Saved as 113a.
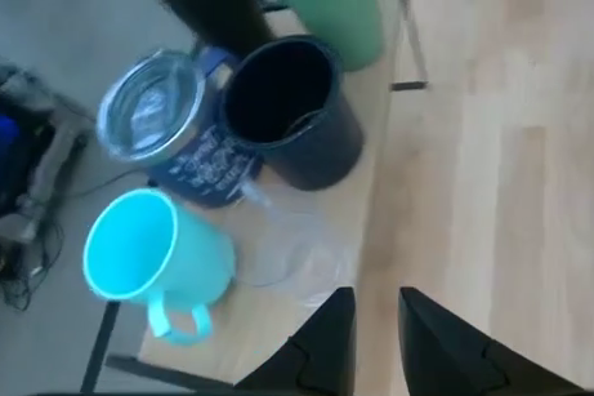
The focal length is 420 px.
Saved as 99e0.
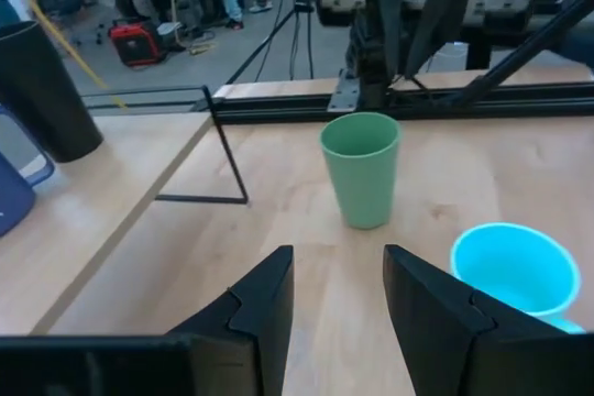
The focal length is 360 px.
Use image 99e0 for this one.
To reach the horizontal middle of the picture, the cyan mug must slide left.
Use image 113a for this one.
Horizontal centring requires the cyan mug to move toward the right.
